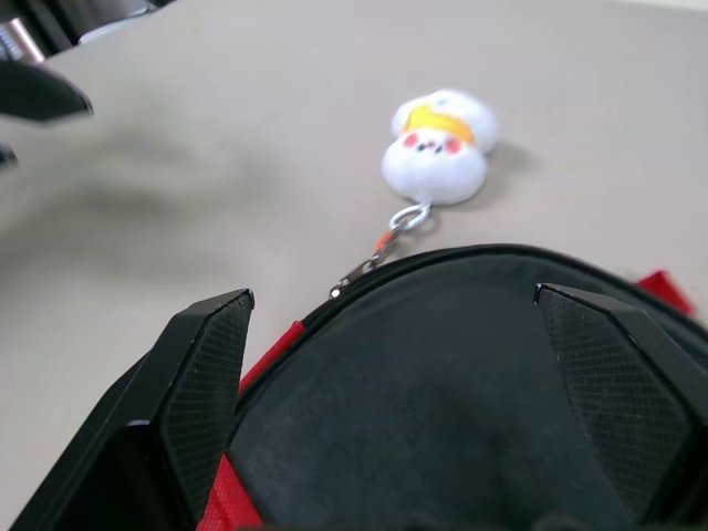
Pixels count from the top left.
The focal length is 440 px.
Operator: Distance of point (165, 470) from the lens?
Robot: Approx. 6.1 cm
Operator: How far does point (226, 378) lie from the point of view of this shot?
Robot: Approx. 8.3 cm
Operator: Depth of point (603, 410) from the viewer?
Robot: Approx. 7.6 cm
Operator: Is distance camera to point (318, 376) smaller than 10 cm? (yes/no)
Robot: No
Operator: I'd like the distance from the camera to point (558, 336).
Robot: Approx. 9.5 cm
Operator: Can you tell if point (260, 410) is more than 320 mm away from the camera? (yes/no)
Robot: No
